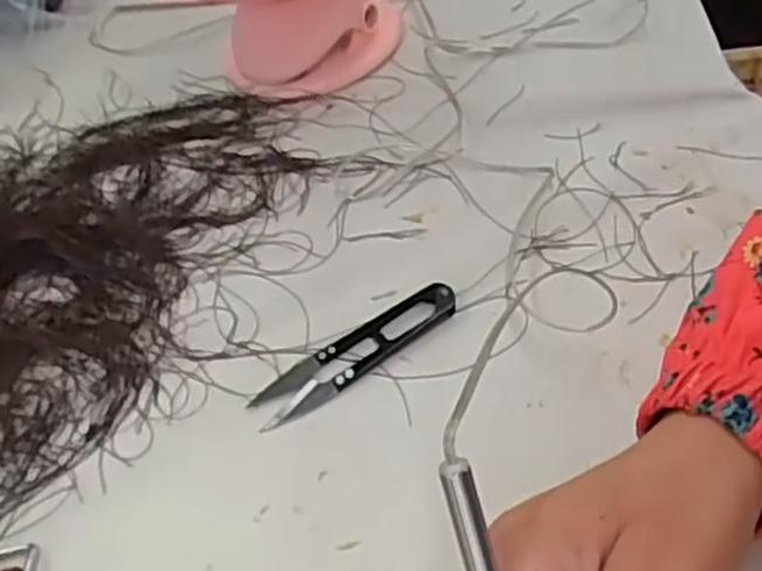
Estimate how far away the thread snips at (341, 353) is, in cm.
37.6
